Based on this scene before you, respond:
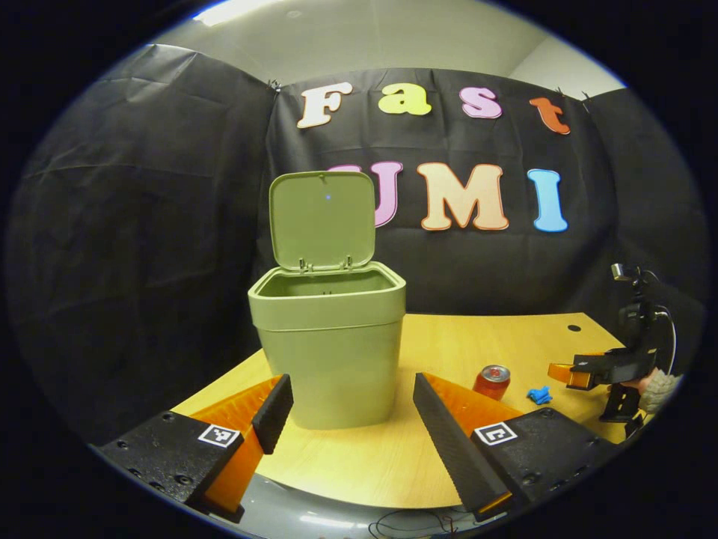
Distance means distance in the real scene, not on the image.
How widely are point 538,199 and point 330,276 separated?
34.45 inches

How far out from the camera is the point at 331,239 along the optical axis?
16.76 inches

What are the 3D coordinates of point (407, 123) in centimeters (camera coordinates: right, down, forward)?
(20.0, -67.2, 77.0)

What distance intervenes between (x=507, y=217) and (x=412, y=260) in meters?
0.432

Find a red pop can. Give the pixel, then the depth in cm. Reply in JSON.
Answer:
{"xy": [492, 382], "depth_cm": 29.0}

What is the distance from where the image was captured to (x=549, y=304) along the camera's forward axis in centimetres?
75.3

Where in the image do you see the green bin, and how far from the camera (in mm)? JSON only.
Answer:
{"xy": [329, 344], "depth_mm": 280}

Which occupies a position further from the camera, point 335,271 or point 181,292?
point 181,292

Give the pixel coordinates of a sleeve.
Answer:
[658, 389]

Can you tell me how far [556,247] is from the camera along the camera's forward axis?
70.9cm

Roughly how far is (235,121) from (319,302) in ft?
3.057

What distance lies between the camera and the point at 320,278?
0.439 metres

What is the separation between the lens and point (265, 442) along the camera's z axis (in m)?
0.075

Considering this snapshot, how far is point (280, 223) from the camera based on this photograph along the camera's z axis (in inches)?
15.82

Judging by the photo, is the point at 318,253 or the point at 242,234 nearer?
the point at 318,253

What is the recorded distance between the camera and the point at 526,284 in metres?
0.780

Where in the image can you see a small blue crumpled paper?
[539, 394]

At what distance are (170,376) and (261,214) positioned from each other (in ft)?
2.739

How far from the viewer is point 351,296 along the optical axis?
269 mm

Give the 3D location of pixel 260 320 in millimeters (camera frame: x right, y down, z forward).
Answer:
(-120, 71, 265)

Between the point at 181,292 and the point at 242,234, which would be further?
the point at 242,234
